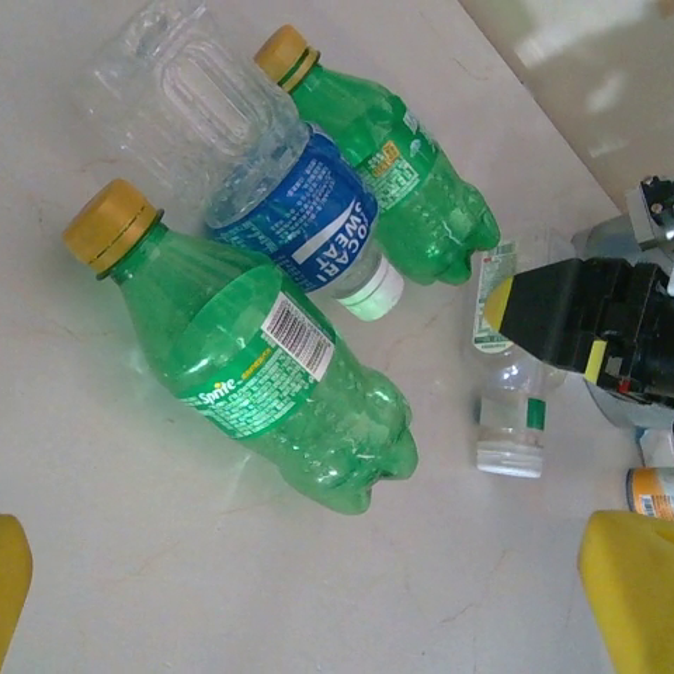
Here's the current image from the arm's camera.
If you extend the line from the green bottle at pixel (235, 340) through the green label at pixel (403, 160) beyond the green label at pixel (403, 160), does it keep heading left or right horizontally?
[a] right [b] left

[a] right

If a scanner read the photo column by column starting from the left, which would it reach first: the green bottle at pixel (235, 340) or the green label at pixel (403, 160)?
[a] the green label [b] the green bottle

[b] the green bottle

